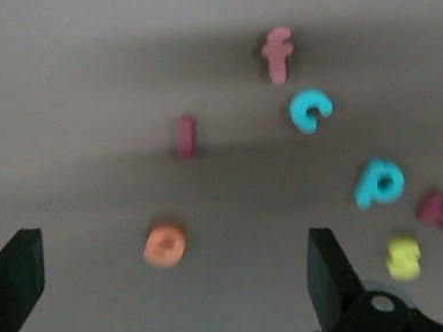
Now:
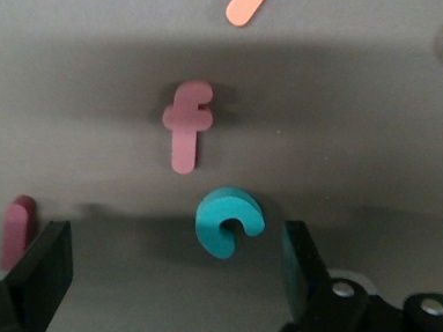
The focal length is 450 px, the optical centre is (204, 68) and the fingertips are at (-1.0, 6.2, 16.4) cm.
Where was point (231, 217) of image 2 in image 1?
[312, 106]
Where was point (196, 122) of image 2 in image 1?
[283, 51]
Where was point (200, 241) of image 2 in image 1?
[295, 124]
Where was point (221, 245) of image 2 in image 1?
[308, 125]
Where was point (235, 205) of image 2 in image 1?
[313, 98]
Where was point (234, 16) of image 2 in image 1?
out of view
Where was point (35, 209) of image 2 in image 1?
[195, 122]
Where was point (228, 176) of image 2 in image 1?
[306, 83]
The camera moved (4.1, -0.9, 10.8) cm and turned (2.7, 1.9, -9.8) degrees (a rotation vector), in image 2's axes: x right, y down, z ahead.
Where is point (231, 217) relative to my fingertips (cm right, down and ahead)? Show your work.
Match in image 1: (312, 106)
Lens distortion: small
With the camera's turn undone = (312, 106) rotated by (-2.7, -1.9, 9.8) degrees = (287, 144)
Disparity in y = 144 − 217 = -73 px
Pixels from centre = 144 − 68 = 76 px
Depth = (focal length × move down − pixels from centre × move ahead) ÷ disparity = (450 × (-0.9) − 76 × 10.8) ÷ (-73) = (-405 − 820.8) ÷ (-73) = -1225.8 ÷ (-73) = 16.8 cm
Right of the camera = (x − centre x) × depth ÷ focal length = (231 − 204) × 16.8 ÷ 450 = 1.0 cm
Down from the camera = (y − centre y) × depth ÷ focal length = (217 − 68) × 16.8 ÷ 450 = 5.6 cm
Offset = (right, down, depth) − fingertips = (1.0, 5.6, 16.8) − (-1.0, 6.2, 16.4) = (2.0, -0.6, 0.4) cm
Would the fingertips close on that exact spot? maybe
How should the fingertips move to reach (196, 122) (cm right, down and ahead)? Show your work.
Match in image 1: (283, 51)
Lens distortion: small
With the camera's turn undone = (283, 51) rotated by (-2.7, -1.9, 9.8) degrees = (268, 84)
Disparity in x = 268 − 196 = 72 px
Pixels from centre = 268 − 204 = 64 px
Depth = (focal length × move right − pixels from centre × move ahead) ÷ disparity = (450 × 4.1 − 64 × 10.8) ÷ 72 = (1845 − 691.2) ÷ 72 = 1153.8 ÷ 72 = 16.0 cm
Right of the camera = (x − centre x) × depth ÷ focal length = (196 − 204) × 16.0 ÷ 450 = -0.3 cm
Down from the camera = (y − centre y) × depth ÷ focal length = (122 − 68) × 16.0 ÷ 450 = 1.9 cm
Offset = (right, down, depth) − fingertips = (-0.3, 1.9, 16.0) − (-1.0, 6.2, 16.4) = (0.7, -4.3, -0.4) cm
Would the fingertips close on that exact spot? no
